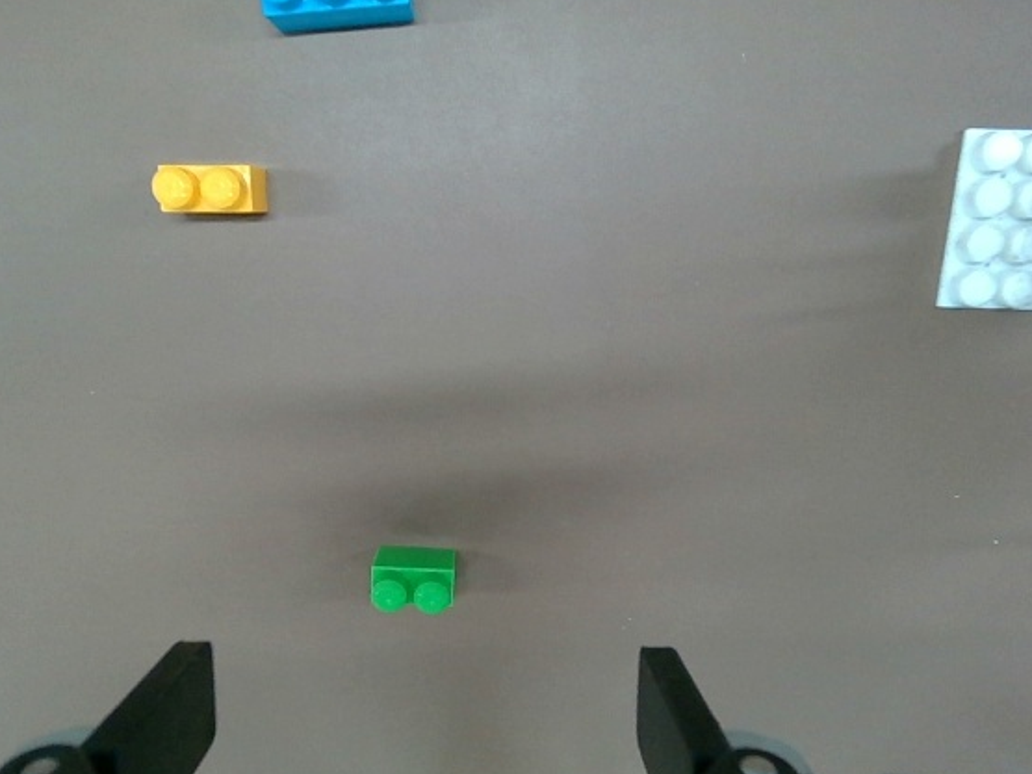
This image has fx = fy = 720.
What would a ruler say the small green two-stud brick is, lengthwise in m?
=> 0.061 metres
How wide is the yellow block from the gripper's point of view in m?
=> 0.030 metres
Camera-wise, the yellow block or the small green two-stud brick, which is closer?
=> the yellow block
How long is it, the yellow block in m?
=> 0.072 metres
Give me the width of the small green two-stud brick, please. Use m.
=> 0.042 metres
